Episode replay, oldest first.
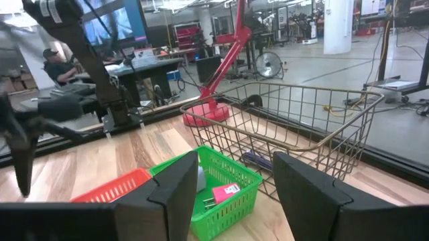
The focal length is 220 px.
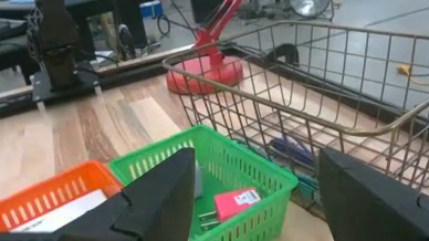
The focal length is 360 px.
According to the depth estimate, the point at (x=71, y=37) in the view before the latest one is 19 inches from the camera.
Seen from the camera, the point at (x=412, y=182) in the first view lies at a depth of 13 inches.
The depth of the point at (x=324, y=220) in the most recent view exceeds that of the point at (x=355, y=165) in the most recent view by 9 inches.
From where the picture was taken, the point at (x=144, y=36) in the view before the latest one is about 40 inches away.
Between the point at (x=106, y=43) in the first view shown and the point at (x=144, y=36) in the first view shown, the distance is 11 inches.
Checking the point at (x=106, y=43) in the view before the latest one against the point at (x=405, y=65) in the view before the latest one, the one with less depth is the point at (x=106, y=43) in the view before the latest one.
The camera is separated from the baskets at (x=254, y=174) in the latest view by 14 inches.
